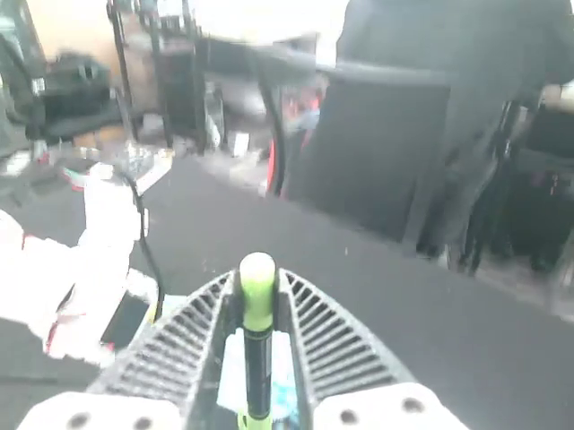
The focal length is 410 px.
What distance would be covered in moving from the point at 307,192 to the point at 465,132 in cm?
35.6

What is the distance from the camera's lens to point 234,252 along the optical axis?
1.769ft

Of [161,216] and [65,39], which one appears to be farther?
[65,39]

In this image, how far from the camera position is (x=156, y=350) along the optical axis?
0.090 m

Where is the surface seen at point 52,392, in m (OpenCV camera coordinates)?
(-0.209, 0.166, 0.372)

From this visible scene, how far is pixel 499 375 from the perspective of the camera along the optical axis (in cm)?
38.7

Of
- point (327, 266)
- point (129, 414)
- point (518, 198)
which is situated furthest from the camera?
point (518, 198)

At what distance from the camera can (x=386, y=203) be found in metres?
0.860

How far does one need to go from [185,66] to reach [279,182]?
152.4 centimetres

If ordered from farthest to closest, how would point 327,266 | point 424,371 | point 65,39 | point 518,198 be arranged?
1. point 65,39
2. point 518,198
3. point 327,266
4. point 424,371

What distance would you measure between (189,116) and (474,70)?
194.4 cm

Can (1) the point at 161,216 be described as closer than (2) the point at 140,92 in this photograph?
Yes

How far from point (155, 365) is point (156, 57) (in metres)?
2.378

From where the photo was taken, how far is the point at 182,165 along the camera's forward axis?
740 mm

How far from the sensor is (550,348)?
0.412 m

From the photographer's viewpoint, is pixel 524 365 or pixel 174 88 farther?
pixel 174 88

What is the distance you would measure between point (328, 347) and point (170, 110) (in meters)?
2.499

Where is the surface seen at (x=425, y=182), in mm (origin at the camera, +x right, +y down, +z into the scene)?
(282, -56, 798)

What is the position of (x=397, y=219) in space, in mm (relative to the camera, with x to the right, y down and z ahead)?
(247, 19, 866)

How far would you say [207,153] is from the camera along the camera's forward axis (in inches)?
96.61

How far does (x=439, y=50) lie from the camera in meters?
0.744

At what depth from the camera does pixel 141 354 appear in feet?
0.291

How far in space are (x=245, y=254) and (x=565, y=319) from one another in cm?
37.3
